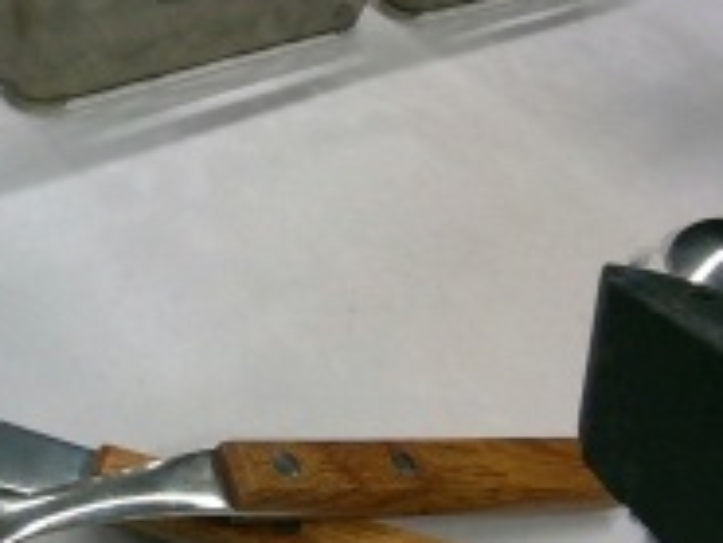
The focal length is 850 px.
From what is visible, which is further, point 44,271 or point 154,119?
point 154,119

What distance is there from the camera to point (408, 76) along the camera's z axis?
315mm

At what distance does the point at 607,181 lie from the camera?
314 millimetres

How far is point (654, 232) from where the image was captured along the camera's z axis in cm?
30.1

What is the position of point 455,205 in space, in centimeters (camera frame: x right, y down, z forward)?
(2.7, -2.0, 26.9)

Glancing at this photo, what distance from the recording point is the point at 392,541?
164 millimetres

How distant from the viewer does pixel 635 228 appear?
299 millimetres

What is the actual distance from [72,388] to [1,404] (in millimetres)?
15

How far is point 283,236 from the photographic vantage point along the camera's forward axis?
22.7 cm

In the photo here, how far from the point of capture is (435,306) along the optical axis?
23.1cm

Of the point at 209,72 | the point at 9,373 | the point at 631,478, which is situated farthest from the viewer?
the point at 209,72

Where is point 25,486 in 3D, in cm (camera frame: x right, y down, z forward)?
(-6.1, 3.9, 14.6)

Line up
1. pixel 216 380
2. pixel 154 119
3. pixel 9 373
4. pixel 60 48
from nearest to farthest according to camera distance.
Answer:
1. pixel 9 373
2. pixel 216 380
3. pixel 60 48
4. pixel 154 119

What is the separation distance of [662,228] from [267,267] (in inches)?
5.99

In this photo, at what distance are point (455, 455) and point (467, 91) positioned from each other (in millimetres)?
181

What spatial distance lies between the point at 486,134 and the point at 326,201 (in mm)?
85

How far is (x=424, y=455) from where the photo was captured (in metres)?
0.17

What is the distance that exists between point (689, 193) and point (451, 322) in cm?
14.5

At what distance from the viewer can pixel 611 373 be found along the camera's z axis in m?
0.10

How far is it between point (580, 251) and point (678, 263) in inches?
1.26

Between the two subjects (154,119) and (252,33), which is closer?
(154,119)

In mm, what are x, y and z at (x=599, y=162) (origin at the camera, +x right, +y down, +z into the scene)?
(83, -39, 322)

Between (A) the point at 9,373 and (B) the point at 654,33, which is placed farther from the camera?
(B) the point at 654,33
